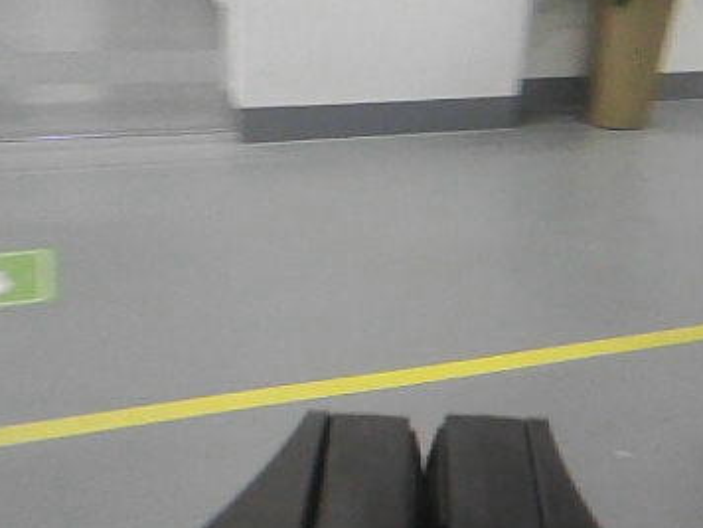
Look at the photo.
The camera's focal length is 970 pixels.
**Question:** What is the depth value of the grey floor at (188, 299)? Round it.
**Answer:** approx. 211 cm

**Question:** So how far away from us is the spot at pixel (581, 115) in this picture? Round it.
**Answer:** approx. 361 cm

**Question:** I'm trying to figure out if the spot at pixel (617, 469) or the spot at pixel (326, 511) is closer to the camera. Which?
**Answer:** the spot at pixel (326, 511)

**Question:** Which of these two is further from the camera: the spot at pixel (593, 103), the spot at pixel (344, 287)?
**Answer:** the spot at pixel (593, 103)

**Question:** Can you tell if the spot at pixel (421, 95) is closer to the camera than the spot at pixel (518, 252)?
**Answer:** nope

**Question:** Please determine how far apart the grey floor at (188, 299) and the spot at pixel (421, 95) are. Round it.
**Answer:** approx. 143 cm

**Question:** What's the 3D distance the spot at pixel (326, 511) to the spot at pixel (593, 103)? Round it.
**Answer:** approx. 352 cm

